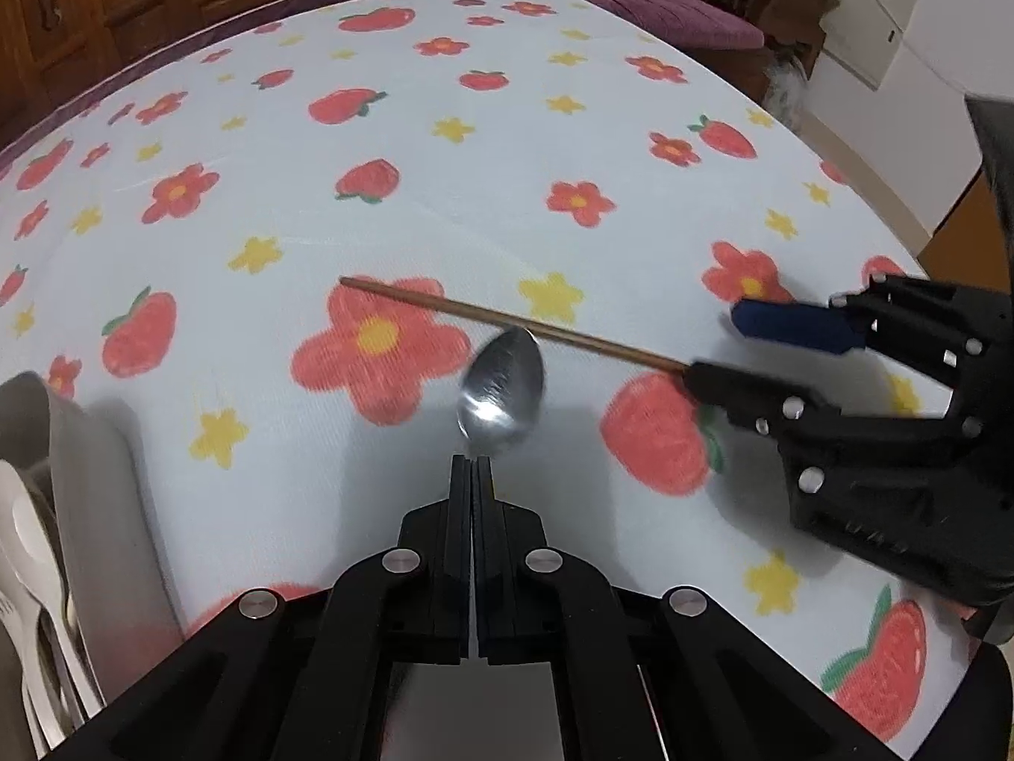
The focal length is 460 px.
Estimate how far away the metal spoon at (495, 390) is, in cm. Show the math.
Physical size ~ 2.8 cm
Endpoints: (461, 384), (541, 400)
Apparent size = sqrt((541 - 461)**2 + (400 - 384)**2) = 82 px
Distance from the camera = focal length * physical size / apparent size = 460 * 2.8 / 82 = 15.7 cm
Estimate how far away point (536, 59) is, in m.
0.314
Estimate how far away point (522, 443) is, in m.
0.161
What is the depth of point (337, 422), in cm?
16.4
